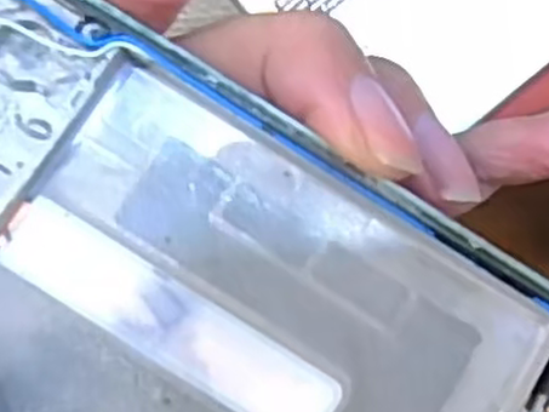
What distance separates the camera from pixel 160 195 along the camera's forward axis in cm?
13.6

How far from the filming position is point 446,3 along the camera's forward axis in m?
0.197

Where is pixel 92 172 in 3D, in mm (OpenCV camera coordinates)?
(-27, -5, 136)

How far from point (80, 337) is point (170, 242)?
1.8 cm

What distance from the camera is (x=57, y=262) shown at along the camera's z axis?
0.441ft

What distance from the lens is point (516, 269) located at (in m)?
0.133

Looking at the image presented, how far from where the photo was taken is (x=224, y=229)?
136 millimetres

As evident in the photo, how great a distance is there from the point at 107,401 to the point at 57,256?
0.022 metres

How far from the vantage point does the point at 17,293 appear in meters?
0.134

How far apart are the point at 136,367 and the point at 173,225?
21 millimetres

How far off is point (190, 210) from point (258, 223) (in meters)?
0.010

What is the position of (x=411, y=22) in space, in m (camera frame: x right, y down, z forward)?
(0.031, -0.042, 0.198)

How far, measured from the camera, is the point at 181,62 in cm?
13.5

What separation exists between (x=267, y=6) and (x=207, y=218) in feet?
0.271

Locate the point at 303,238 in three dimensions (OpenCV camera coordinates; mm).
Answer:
(5, 5, 136)

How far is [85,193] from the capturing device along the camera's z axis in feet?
0.445

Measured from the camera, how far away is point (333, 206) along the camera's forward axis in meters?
0.136
